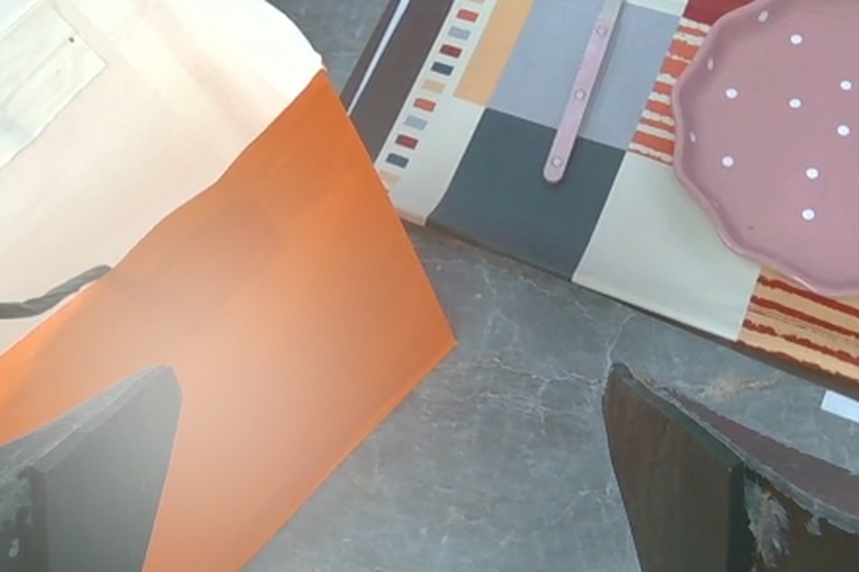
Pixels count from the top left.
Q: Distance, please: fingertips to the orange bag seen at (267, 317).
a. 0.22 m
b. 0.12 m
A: b. 0.12 m
